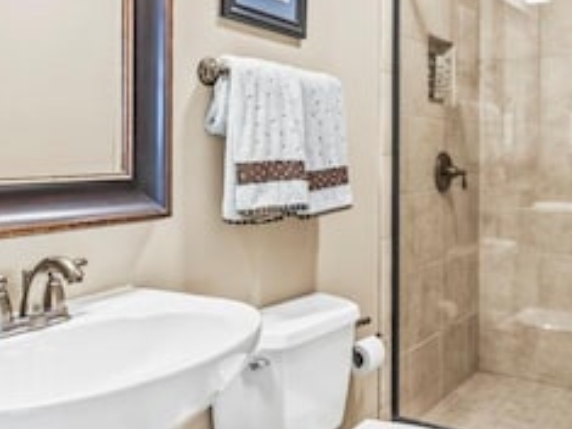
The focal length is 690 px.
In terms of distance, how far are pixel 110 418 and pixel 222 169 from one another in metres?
0.89

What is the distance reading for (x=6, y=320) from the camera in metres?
1.20

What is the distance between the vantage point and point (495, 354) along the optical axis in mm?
2794

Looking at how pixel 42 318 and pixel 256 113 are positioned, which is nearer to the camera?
pixel 42 318

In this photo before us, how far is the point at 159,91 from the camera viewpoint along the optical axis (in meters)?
1.52

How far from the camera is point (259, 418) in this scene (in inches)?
66.1

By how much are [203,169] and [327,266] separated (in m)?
0.61

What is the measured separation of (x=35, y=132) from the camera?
1348mm

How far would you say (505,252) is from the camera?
273cm

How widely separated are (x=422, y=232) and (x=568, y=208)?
54 centimetres

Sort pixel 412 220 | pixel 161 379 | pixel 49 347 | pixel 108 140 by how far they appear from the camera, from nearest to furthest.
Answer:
pixel 161 379 < pixel 49 347 < pixel 108 140 < pixel 412 220

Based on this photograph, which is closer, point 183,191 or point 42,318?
point 42,318

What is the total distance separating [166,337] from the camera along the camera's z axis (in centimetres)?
133

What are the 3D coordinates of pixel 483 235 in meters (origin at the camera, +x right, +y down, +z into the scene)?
(0.80, 0.08, 2.75)

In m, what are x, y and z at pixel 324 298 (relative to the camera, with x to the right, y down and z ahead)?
(0.12, 0.23, 1.94)

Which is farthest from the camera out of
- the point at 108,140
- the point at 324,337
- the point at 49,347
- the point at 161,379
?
the point at 324,337

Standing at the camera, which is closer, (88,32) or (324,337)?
(88,32)

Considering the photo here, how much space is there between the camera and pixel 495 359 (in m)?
2.79

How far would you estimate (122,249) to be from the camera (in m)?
1.49

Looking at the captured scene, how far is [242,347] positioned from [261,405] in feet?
2.03

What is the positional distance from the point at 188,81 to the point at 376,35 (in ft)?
3.03

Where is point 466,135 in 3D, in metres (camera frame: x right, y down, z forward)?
(0.72, -0.32, 2.67)

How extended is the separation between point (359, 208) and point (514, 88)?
2.86ft
